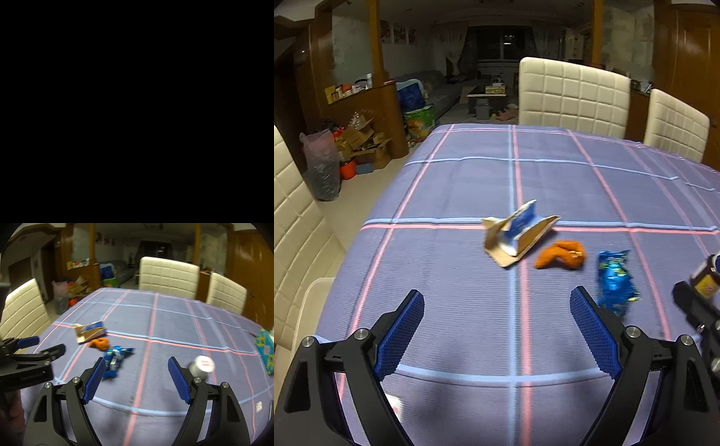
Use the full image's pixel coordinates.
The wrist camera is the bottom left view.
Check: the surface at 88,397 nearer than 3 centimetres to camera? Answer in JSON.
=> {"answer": false}
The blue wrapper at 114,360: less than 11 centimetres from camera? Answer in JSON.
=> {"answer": false}
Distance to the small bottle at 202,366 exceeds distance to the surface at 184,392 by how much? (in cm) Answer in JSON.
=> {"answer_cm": 5.5}
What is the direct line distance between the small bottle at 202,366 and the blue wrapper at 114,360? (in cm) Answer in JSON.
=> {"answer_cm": 14.8}
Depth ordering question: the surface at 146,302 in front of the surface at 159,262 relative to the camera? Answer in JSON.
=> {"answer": true}
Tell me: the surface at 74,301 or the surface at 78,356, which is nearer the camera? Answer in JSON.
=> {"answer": "surface at 78,356"}
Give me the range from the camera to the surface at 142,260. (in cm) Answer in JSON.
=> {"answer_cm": 56.8}
